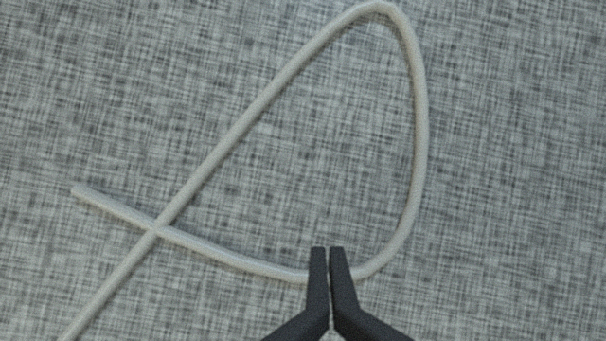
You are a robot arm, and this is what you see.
Let me know whether the spot at (187,160) is farther from the camera than 9.3 cm. Return a boolean.
True

Let me know whether the spot at (122,31) is farther from the camera than 30 cm. Return a boolean.
False

Let me know whether the spot at (120,306) is farther from the camera than 30 cm. Return a boolean.
False

Let me know whether the spot at (43,302) is farther from the camera than 30 cm. Return a boolean.
False

Let me know whether the spot at (51,90) is farther from the camera than 7 cm. Return a boolean.
True

